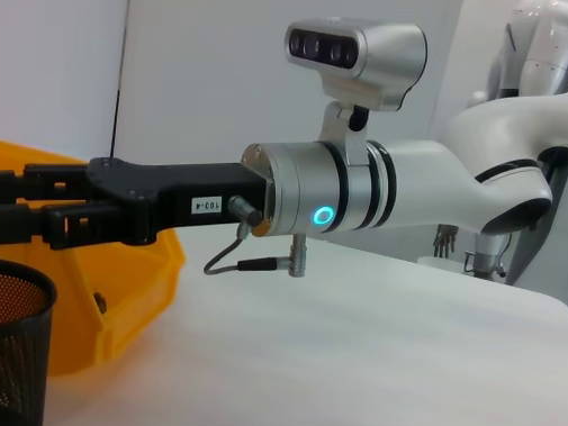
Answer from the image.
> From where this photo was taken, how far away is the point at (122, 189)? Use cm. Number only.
33.9
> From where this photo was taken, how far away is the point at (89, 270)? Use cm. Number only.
55.5
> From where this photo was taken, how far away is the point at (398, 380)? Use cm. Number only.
55.8
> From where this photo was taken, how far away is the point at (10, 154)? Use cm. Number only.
55.5
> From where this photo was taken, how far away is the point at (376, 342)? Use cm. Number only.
61.5
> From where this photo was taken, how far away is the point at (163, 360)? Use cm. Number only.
51.7
